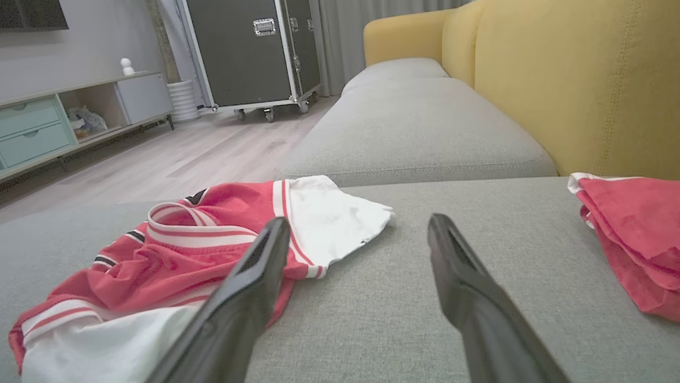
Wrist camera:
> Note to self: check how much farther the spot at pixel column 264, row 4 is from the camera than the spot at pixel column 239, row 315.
2.40m
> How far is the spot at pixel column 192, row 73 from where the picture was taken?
3.73m
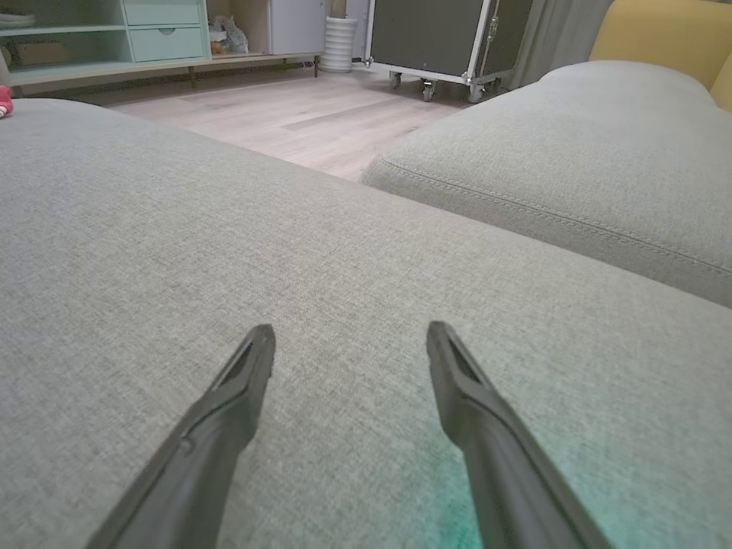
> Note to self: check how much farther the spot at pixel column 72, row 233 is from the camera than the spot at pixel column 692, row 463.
0.06m
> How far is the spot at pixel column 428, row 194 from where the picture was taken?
0.44m
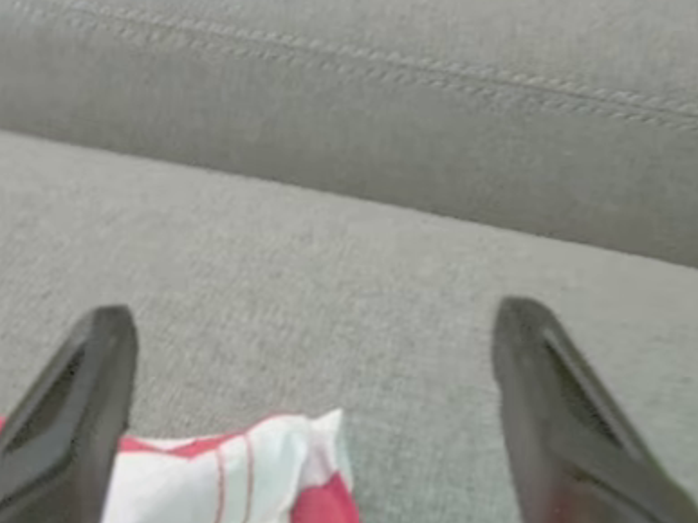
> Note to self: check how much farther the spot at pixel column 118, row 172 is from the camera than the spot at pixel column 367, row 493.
0.08m
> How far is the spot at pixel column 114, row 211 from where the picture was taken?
0.24m
